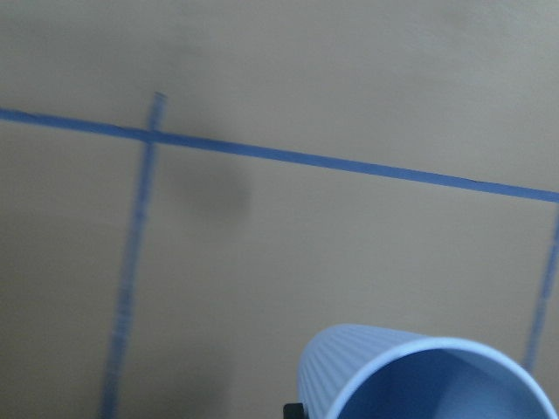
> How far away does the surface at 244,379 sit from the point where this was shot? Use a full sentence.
Seen from the camera, the surface at 244,379 lies at a depth of 38.3 cm.
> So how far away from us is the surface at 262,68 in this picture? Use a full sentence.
As far as I can tell, the surface at 262,68 is 36.2 cm from the camera.
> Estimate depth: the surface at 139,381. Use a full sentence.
The camera is separated from the surface at 139,381 by 37.4 cm.
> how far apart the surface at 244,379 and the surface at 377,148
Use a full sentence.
The 3D distance between the surface at 244,379 and the surface at 377,148 comes to 25.0 cm.
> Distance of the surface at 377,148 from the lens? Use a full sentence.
Seen from the camera, the surface at 377,148 lies at a depth of 37.8 cm.
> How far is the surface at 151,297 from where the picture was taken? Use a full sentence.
The distance from the camera to the surface at 151,297 is 36.9 cm.
